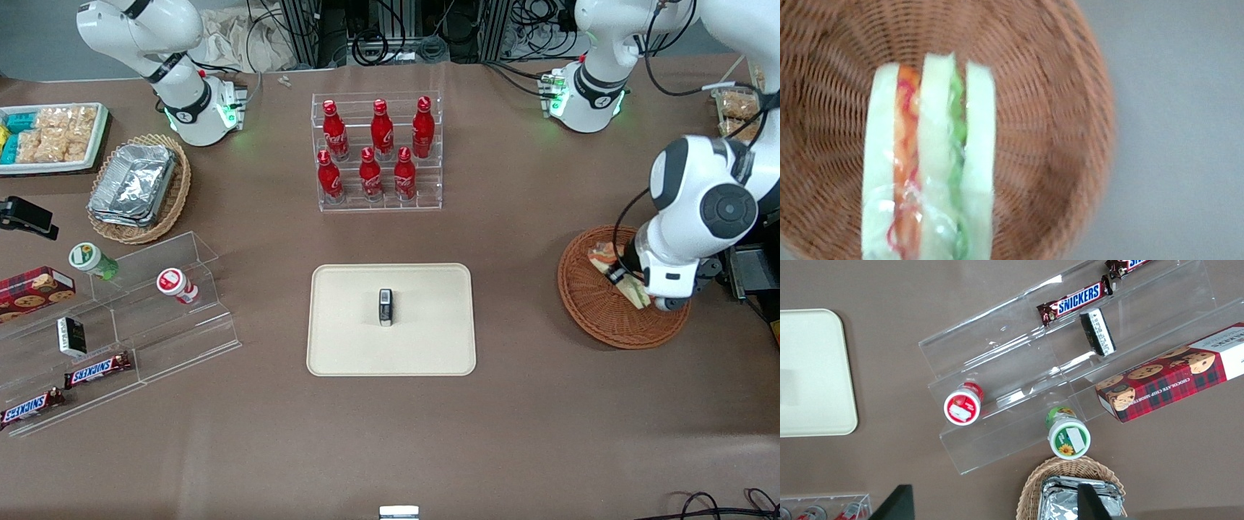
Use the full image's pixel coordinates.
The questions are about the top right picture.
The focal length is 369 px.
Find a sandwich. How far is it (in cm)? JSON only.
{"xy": [926, 220], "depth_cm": 10.2}
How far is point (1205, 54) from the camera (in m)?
0.286
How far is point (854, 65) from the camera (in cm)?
30.8
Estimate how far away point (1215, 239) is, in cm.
32.1
